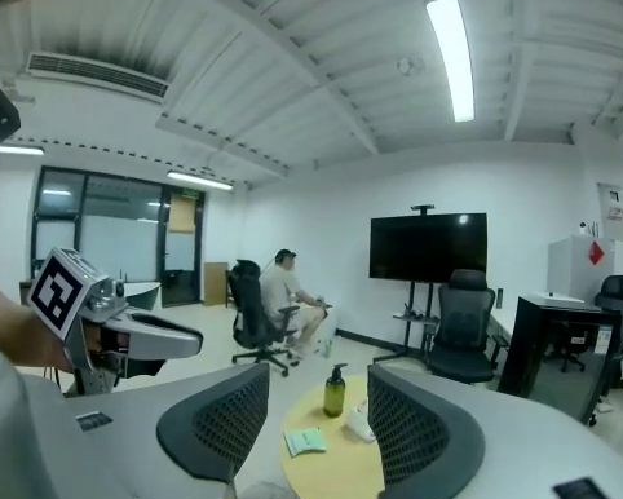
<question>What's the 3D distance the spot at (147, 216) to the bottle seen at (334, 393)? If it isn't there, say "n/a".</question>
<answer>9.08 m</answer>
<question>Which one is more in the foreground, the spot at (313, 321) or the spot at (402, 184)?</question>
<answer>the spot at (313, 321)</answer>
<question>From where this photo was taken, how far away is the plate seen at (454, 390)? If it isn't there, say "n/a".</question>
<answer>n/a</answer>
